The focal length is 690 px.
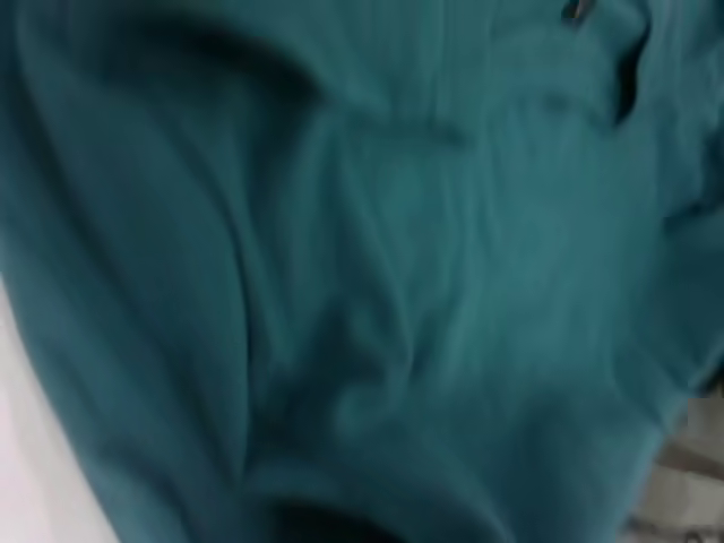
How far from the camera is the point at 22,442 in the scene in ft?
0.589

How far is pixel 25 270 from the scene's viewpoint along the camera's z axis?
17.7cm

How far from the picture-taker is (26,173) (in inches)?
6.93

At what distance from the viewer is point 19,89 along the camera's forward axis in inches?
6.84

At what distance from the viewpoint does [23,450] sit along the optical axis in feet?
0.589

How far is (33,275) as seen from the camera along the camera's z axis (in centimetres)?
17.8

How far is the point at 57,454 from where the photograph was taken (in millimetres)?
185
